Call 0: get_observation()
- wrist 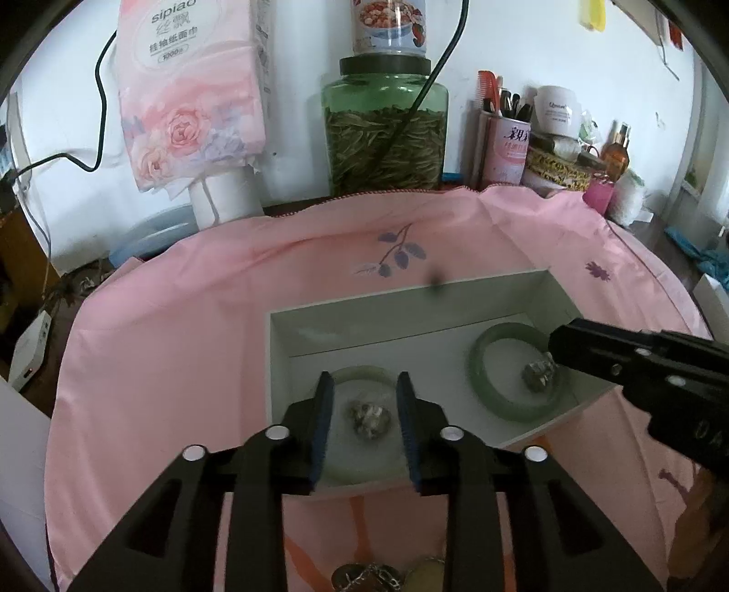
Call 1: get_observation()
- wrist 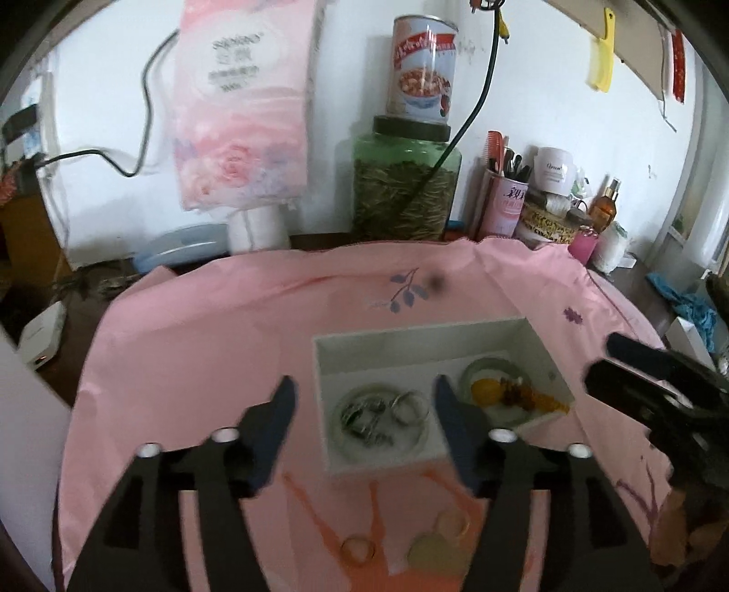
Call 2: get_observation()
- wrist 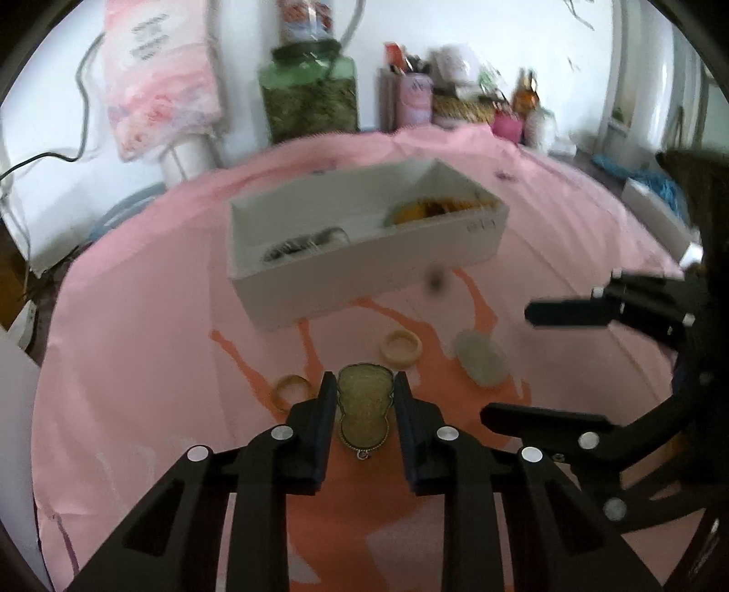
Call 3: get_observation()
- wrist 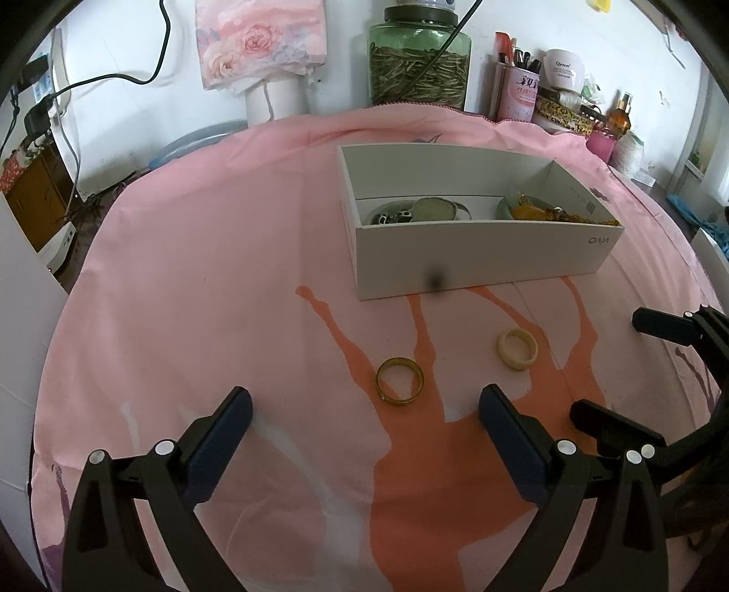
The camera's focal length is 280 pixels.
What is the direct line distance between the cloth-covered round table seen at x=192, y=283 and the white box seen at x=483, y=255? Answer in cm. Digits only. 17.0
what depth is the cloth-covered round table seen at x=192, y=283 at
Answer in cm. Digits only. 15.2
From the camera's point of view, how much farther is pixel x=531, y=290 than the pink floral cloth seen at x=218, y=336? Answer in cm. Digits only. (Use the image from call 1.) 8.7
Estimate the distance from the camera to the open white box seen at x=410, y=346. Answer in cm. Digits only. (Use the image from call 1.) 21.4
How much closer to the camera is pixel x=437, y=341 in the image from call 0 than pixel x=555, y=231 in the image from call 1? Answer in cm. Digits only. 13.8
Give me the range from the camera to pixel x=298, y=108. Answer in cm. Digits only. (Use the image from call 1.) 18.7
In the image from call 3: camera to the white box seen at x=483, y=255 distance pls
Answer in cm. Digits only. 13.0
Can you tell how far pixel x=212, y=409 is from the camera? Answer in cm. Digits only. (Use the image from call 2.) 12.9
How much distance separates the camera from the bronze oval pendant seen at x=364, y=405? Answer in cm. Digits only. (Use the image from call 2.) 11.7
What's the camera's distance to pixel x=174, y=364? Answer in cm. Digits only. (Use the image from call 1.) 20.5
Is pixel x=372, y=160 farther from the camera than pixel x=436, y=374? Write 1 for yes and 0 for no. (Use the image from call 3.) 1
